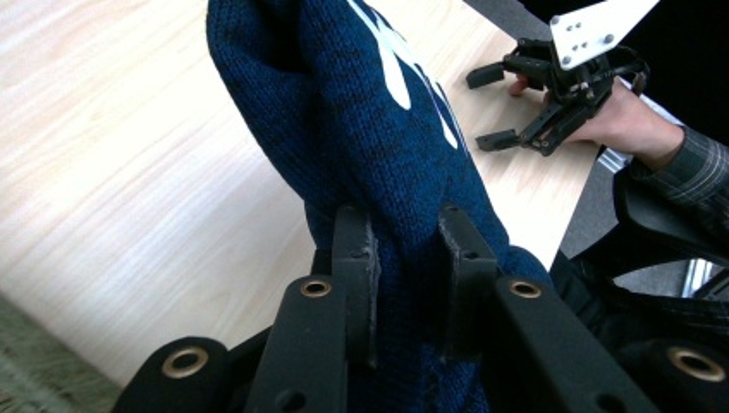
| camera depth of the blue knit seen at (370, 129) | 9.3 centimeters. |
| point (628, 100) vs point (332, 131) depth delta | 27.9 centimeters. |
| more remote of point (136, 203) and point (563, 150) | Point (563, 150). |
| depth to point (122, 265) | 28.2 centimeters. |
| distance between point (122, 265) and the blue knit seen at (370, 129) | 27.2 centimeters. |
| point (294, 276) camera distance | 31.3 centimeters. |
